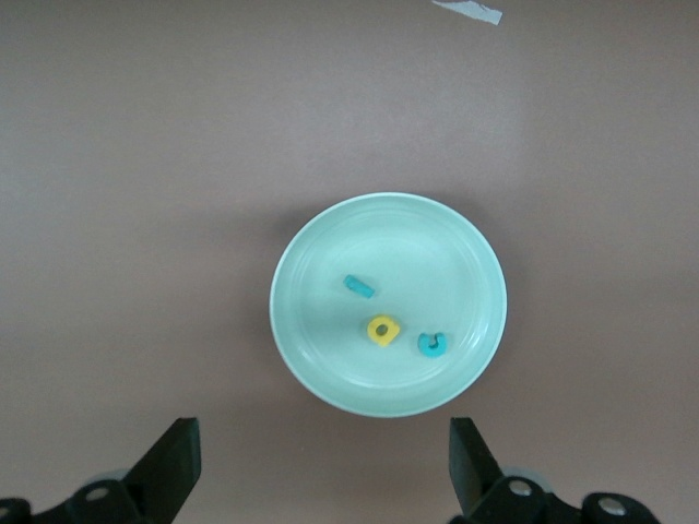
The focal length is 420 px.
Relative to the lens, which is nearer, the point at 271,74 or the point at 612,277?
the point at 271,74

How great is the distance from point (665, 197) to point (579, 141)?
0.294 feet

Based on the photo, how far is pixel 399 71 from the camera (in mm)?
336

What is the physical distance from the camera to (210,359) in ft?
1.289

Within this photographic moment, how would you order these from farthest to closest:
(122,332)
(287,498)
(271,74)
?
(287,498) > (122,332) > (271,74)

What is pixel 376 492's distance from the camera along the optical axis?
0.421 m

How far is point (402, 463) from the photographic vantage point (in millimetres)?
413

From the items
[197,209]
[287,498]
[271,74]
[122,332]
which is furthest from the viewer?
[287,498]

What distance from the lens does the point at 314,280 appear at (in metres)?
0.363

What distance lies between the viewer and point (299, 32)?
331mm

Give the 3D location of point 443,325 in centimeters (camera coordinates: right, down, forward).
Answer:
(8.1, 5.2, 37.6)

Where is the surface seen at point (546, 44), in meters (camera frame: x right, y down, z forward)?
(0.152, -0.175, 0.329)

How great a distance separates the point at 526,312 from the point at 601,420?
5.31 inches

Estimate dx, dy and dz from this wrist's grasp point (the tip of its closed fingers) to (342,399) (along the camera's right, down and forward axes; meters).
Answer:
(0.001, 0.055, 0.212)

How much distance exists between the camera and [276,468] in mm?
417

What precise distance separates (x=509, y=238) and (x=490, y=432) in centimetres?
18.8

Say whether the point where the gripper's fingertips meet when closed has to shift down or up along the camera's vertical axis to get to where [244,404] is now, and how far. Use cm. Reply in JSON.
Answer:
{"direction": "down", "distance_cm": 6.9}

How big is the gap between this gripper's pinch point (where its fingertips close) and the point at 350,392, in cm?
22.1

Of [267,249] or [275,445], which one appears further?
[275,445]

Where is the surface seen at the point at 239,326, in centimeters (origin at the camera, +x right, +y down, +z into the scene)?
(-10.3, 5.5, 38.5)

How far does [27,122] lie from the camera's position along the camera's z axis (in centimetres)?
34.9

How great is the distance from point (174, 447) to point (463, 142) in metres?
0.306

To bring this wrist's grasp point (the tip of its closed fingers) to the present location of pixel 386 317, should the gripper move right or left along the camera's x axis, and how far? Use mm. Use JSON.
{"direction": "right", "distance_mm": 39}

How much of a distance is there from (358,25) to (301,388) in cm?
31.5

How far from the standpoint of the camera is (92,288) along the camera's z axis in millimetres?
380

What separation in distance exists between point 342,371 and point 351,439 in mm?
78
